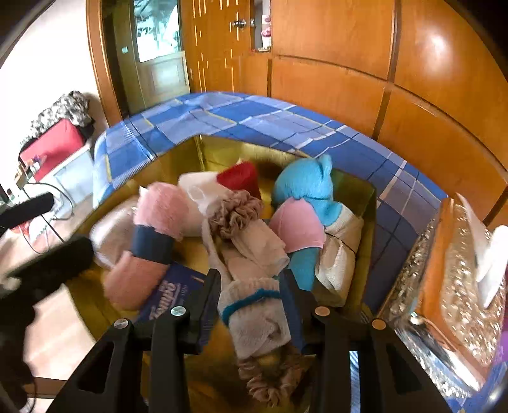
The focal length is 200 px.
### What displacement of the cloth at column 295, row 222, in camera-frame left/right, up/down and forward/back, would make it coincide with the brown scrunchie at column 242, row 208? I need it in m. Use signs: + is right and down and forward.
[-0.05, -0.01, -0.01]

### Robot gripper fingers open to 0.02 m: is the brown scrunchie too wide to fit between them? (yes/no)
Yes.

